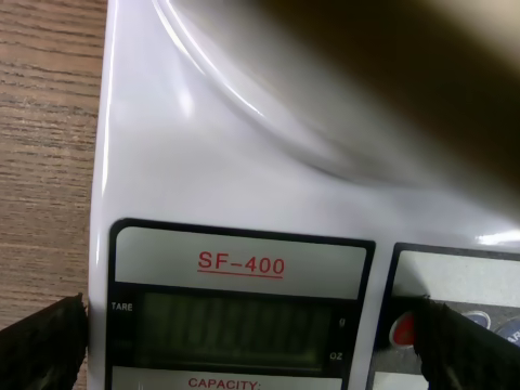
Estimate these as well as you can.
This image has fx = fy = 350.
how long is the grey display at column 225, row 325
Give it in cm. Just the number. 5.0
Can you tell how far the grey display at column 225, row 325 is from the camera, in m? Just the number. 0.093
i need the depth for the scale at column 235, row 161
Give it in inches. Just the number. 3.4
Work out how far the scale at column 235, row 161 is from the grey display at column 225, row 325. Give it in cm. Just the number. 4.3
